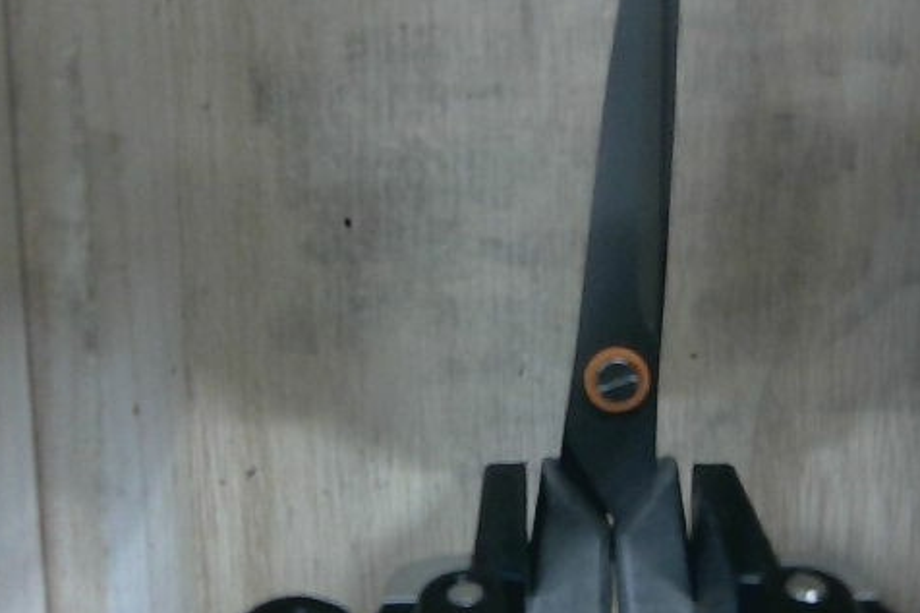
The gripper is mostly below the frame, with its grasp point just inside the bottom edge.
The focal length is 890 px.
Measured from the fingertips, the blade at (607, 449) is 35 mm away.
